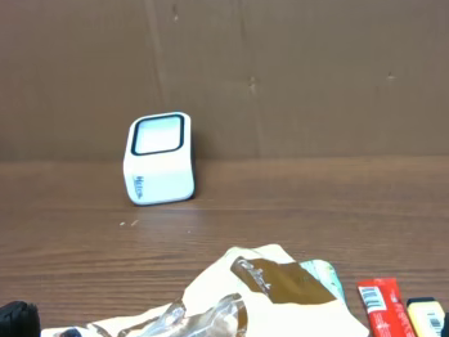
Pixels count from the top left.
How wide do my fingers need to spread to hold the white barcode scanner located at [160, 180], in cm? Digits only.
8.9
